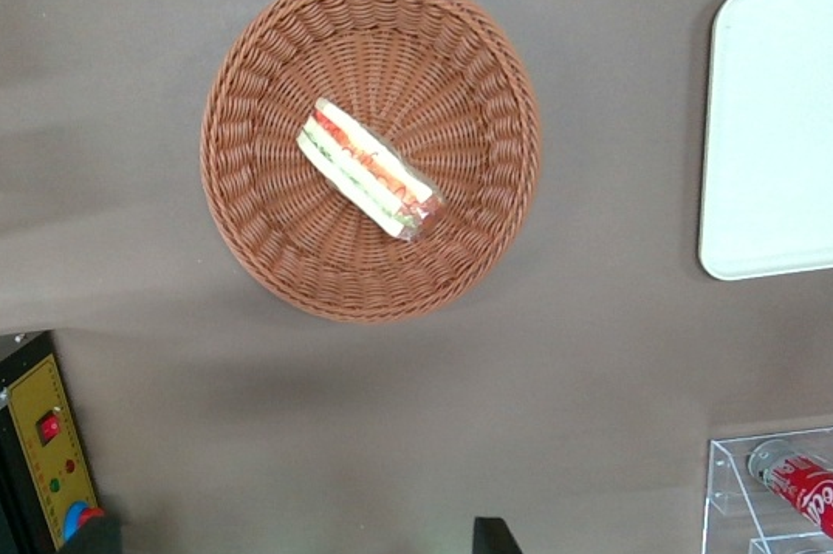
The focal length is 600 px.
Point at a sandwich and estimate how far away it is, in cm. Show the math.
Location: (364, 169)
Edges: (344, 193), (386, 146)
Apparent size = √((386 - 344)² + (193 - 146)²) = 63 px
Real size ≈ 5.0 cm
Distance = focal length × real size / apparent size = 600 × 5.0 / 63 = 47.6 cm
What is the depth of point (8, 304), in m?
0.617
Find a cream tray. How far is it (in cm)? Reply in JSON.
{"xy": [776, 126], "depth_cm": 55.7}
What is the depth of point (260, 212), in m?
0.570
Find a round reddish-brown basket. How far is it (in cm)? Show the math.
Location: (254, 188)
Edges: (200, 145), (539, 145)
Apparent size = 539 - 200 = 339 px
Real size ≈ 29.0 cm
Distance = focal length × real size / apparent size = 600 × 29.0 / 339 = 51.3 cm
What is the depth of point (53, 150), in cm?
56.8
